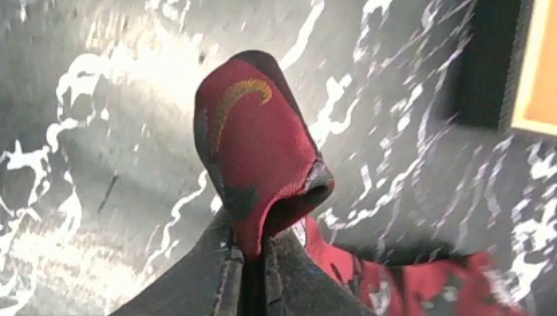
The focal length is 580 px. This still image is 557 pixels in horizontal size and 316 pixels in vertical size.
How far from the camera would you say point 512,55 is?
366 millimetres

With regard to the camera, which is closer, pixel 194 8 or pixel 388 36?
pixel 194 8

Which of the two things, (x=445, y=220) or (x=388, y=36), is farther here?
(x=445, y=220)

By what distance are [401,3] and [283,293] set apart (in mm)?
320

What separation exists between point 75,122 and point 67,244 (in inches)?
2.59

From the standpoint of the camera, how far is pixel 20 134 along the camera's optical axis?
0.291 meters

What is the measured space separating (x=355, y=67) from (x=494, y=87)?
0.092 meters

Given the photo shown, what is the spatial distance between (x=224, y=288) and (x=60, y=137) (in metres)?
0.235

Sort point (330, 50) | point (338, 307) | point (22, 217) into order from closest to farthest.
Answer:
point (338, 307), point (22, 217), point (330, 50)

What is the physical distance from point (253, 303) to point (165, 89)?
0.226 m

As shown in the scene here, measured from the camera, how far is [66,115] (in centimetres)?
29.9

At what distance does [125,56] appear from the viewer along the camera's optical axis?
0.308 meters

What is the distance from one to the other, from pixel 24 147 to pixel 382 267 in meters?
0.234

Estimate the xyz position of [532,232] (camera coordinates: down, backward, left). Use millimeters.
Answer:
(57, -452, -196)

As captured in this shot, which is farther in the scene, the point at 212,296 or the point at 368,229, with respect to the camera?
the point at 368,229

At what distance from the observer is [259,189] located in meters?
0.112

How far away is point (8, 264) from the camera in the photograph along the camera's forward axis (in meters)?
0.298

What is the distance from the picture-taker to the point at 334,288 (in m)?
0.093

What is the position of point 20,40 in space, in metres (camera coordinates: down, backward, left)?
(-0.059, -0.285, 0.129)

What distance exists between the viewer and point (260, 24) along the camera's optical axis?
1.105ft

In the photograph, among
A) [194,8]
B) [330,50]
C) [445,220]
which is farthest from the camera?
[445,220]

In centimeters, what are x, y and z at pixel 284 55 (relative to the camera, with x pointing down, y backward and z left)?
(-6.1, -34.6, -0.3)

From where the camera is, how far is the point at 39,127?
295 mm
